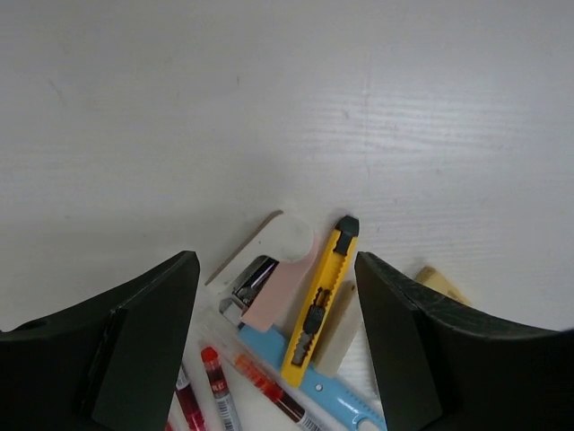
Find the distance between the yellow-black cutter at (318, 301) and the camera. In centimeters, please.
20.9 centimeters
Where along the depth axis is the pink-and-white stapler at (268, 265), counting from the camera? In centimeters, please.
19.8 centimeters
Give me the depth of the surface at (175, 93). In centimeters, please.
20.5 centimeters
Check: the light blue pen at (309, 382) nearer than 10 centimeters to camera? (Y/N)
N
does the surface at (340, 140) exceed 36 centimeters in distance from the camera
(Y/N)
N
